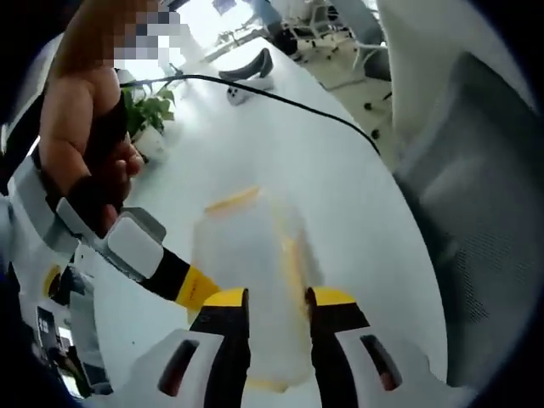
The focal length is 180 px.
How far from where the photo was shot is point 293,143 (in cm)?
27.4

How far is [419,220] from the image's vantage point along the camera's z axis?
6.46 inches

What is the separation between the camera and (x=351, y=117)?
0.254 m

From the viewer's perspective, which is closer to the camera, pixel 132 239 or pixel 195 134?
pixel 132 239

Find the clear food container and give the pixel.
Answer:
[246, 280]

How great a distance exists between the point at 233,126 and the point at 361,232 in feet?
1.120

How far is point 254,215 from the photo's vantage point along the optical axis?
24.3 cm

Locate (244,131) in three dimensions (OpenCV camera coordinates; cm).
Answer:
(-6.6, -15.0, 34.5)

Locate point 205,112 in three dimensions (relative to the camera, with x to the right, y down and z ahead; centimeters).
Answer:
(-23.0, -29.8, 49.7)

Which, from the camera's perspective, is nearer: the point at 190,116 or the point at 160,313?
the point at 160,313

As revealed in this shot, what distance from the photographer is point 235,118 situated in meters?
0.387

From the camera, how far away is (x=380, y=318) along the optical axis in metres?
0.131

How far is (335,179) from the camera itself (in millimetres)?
218

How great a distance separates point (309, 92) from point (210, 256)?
1.203ft

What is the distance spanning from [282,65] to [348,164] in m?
0.481

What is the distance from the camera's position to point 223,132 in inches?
14.96

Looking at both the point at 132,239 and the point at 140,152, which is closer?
the point at 132,239

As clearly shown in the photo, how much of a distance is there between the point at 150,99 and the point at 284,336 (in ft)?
2.135
